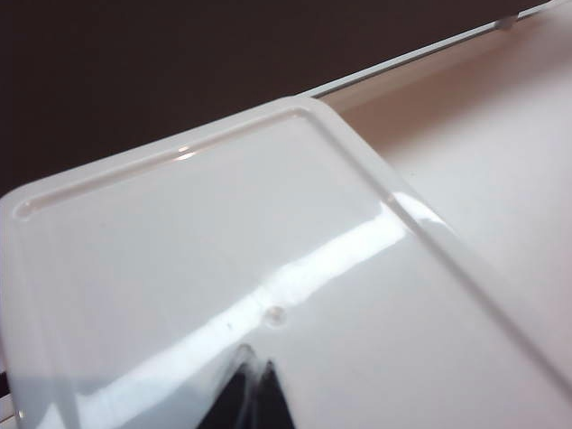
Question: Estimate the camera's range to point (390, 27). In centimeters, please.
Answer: The depth is 39.0 cm.

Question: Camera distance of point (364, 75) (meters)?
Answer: Depth: 0.435 m.

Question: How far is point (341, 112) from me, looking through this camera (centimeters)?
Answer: Depth: 40.3 cm.

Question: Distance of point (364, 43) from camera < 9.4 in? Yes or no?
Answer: no

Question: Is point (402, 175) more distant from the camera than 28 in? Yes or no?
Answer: no

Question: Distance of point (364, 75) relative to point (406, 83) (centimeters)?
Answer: Close to 4.5 cm.

